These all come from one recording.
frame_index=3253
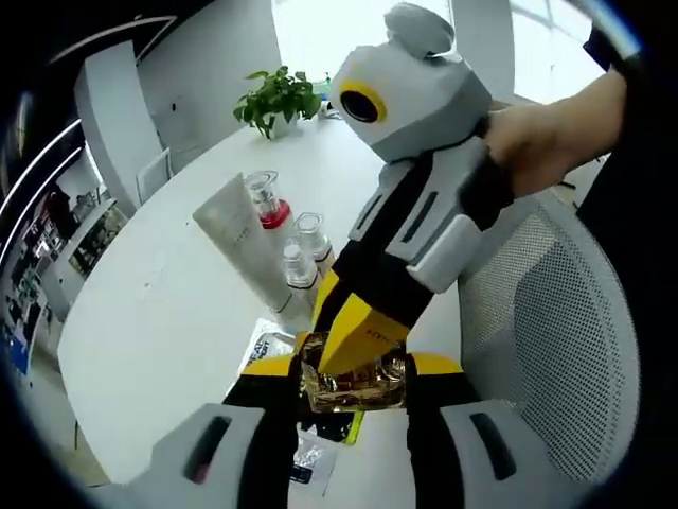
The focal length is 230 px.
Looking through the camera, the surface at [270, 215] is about 0.22 m away.
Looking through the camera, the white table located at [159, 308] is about 0.31 m away.
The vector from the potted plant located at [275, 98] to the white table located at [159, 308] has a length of 0.82 m.
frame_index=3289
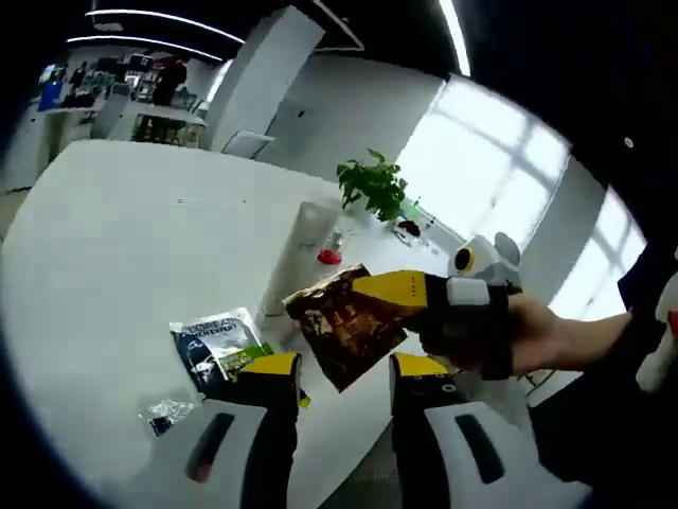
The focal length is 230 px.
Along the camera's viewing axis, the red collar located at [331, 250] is 0.29 m out.
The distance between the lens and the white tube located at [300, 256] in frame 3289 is 0.24 m.
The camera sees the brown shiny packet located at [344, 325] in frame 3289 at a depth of 0.13 m.
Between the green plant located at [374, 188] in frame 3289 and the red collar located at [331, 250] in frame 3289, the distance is 0.77 m.
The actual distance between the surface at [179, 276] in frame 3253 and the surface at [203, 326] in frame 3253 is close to 0.16 m.
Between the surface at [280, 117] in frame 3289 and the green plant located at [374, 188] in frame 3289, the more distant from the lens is the surface at [280, 117] in frame 3289.
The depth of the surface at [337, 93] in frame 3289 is 2.66 m.
